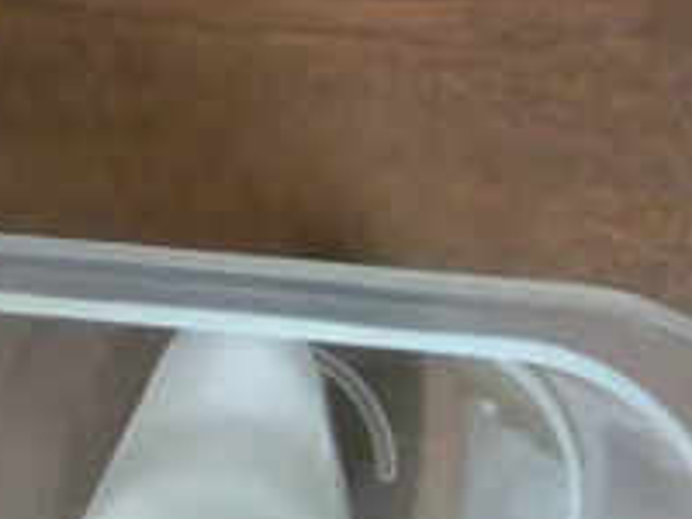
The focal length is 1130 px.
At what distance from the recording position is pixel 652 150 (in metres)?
0.194

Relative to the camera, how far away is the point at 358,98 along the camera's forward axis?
7.44 inches

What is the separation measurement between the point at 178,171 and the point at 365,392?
0.156 ft

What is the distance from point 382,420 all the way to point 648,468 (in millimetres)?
45

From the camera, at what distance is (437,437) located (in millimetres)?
188

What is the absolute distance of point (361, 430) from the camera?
0.611 ft

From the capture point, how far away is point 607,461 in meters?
0.194

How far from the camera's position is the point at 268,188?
0.617ft

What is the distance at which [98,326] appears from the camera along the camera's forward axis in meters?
0.181

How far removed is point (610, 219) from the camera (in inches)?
7.63

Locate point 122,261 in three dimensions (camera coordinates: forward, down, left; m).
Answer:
(0.184, 0.000, 0.037)

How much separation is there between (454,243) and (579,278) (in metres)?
0.021

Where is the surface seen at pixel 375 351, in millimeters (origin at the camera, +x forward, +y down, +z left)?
(185, 15, -4)

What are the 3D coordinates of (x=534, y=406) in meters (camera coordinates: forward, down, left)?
(0.191, 0.024, -0.030)

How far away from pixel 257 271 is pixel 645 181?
0.064m

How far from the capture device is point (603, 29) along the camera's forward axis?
0.631 feet

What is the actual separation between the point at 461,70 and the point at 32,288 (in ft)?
0.257
